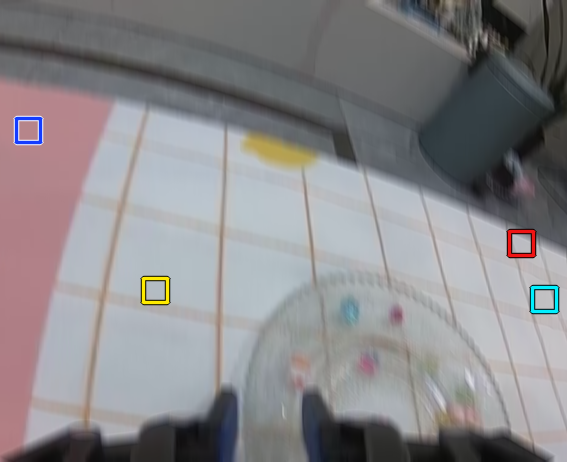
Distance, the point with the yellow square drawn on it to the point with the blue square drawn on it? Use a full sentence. The point with the blue square drawn on it lies at a distance from the point with the yellow square drawn on it of about 11.3 centimetres.
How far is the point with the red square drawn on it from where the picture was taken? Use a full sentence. As far as I can tell, the point with the red square drawn on it is 35.4 centimetres from the camera.
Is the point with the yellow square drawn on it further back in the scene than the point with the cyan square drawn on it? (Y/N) N
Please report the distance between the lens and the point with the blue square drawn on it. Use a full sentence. Relative to the camera, the point with the blue square drawn on it sits at a depth of 20.2 centimetres.
